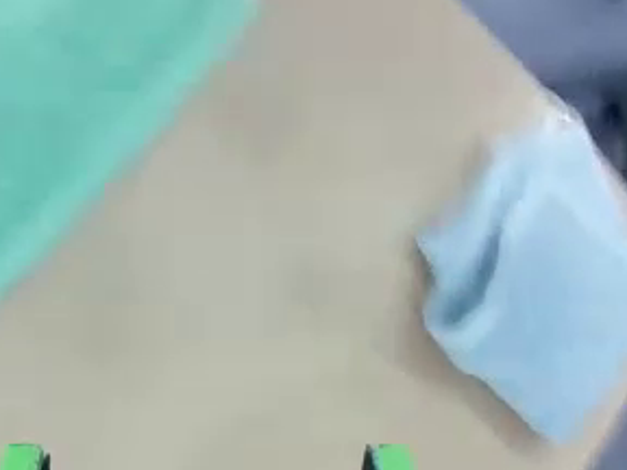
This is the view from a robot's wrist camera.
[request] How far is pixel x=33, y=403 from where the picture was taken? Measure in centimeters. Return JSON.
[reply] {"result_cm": 46.4}
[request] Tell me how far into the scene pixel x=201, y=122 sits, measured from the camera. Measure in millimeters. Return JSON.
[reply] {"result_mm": 519}
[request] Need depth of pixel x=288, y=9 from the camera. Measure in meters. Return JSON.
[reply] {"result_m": 0.549}
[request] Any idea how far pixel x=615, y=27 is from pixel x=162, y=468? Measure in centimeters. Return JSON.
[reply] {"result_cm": 166.1}
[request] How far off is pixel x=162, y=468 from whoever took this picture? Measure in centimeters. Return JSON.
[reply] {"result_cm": 48.8}
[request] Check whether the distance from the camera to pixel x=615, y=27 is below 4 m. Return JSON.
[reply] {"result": true}
